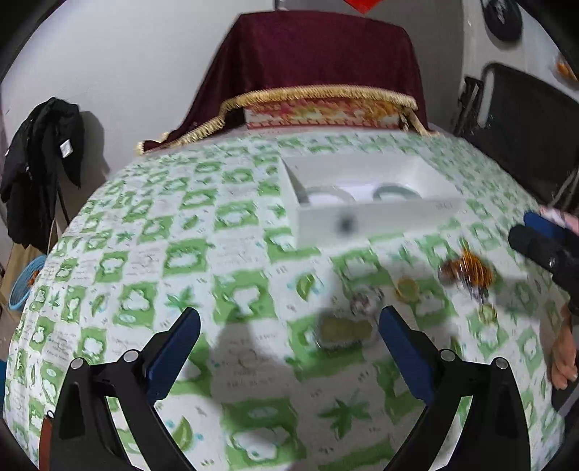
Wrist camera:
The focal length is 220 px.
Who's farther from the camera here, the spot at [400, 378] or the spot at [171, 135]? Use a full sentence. Seen from the camera, of the spot at [400, 378] and the spot at [171, 135] the further one is the spot at [171, 135].
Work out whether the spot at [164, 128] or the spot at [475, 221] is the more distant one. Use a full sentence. Of the pair the spot at [164, 128] and the spot at [475, 221], the one farther out is the spot at [164, 128].
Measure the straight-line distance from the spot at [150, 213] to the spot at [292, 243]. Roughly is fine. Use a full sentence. Between the spot at [150, 213] and the spot at [292, 243], the distance is 183 millimetres.
